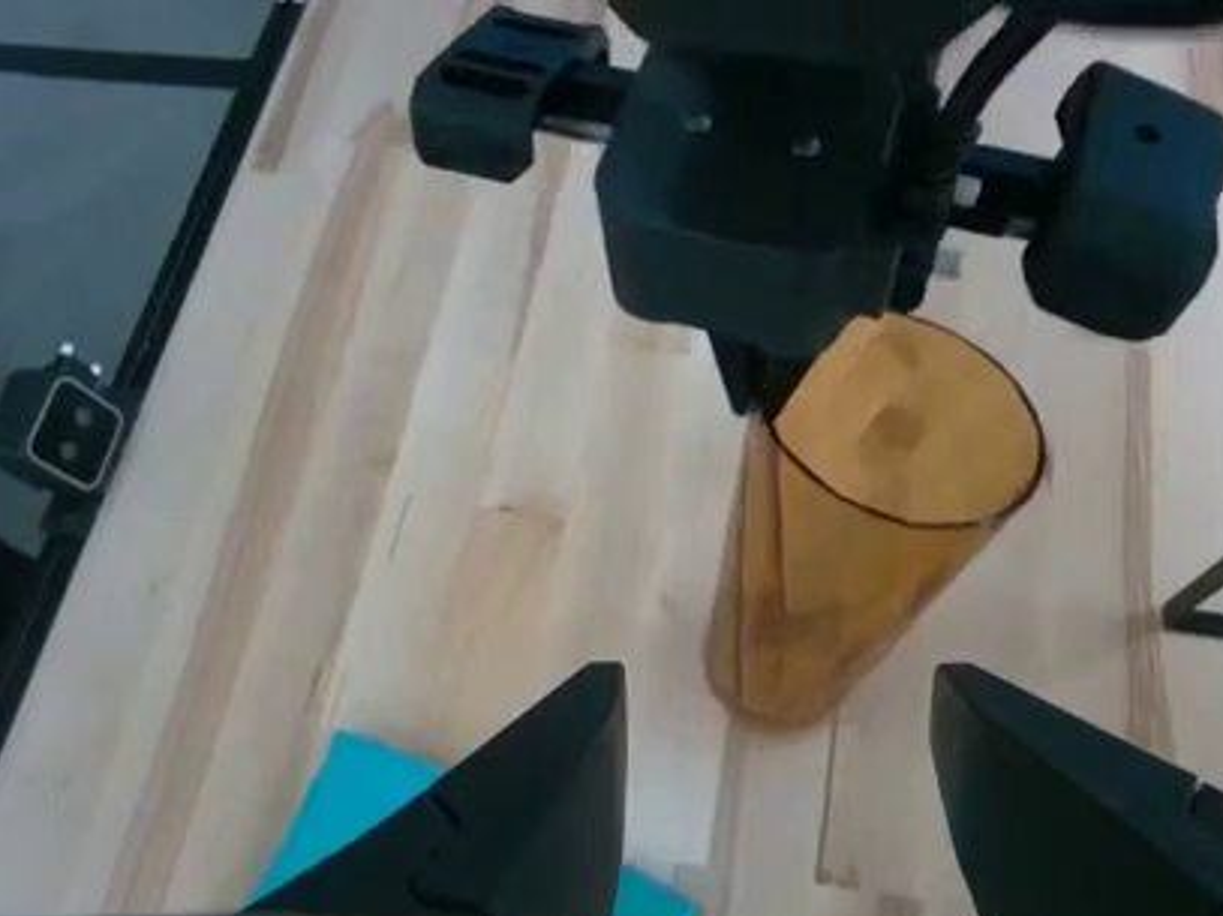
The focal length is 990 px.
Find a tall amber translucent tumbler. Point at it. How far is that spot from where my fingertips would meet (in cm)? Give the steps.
Where the fingertips would meet: pixel (805, 703), depth: about 10.9 cm
Tall amber translucent tumbler: pixel (863, 512), depth: about 26.5 cm
Ahead = object depth - fingertip depth = 26.5 - 10.9 = 15.6 cm
Right of the fingertips: about 3.1 cm
Down from the fingertips: about -2.5 cm
Total distance = sqrt(ahead^2 + right^2 + down^2) = sqrt(15.6^2 + 3.1^2 + (-2.5)^2) = 16.1 cm
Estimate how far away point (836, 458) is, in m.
0.329
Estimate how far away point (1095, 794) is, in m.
0.075
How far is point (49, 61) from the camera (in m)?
1.754
